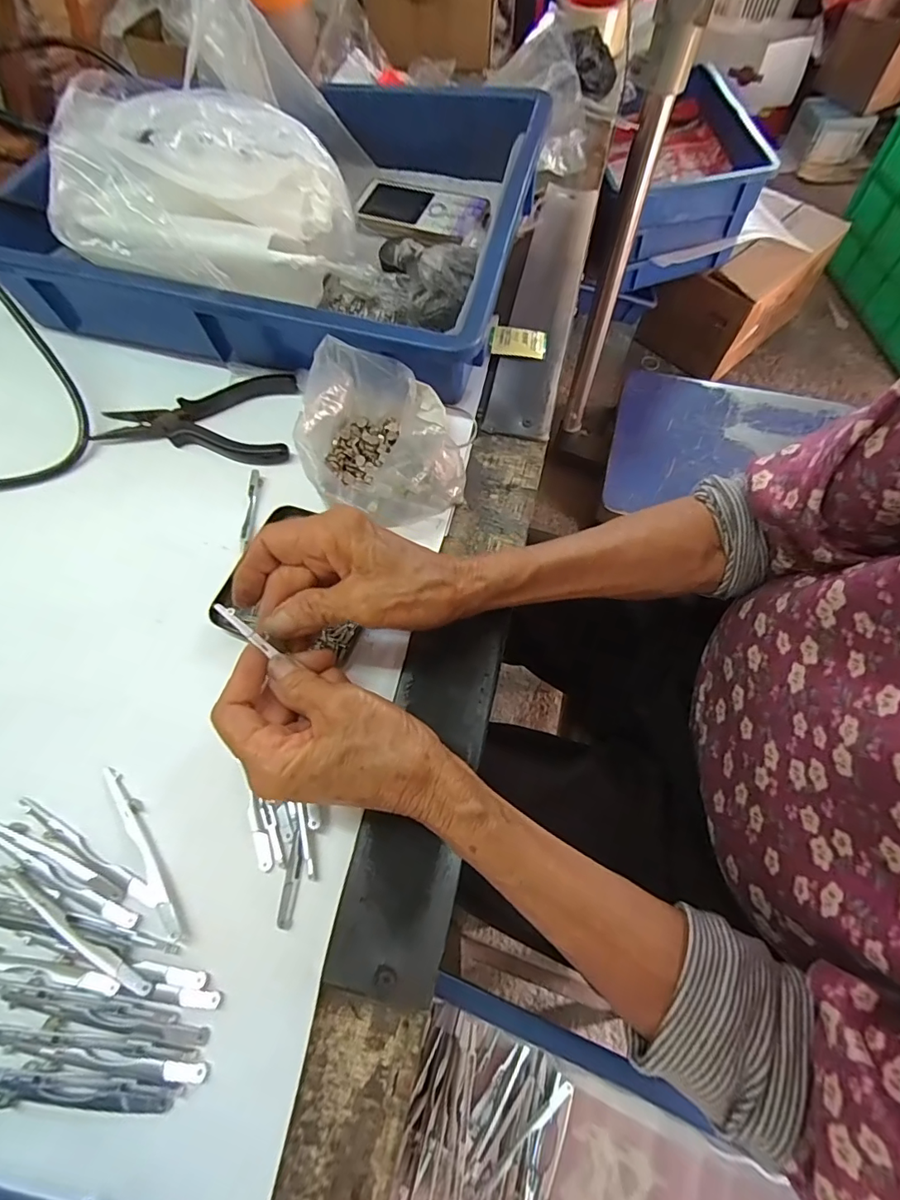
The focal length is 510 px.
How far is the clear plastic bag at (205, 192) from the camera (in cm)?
37.0
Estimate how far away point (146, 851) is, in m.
0.271
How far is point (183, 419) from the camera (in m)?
0.390
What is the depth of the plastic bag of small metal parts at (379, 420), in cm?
35.4
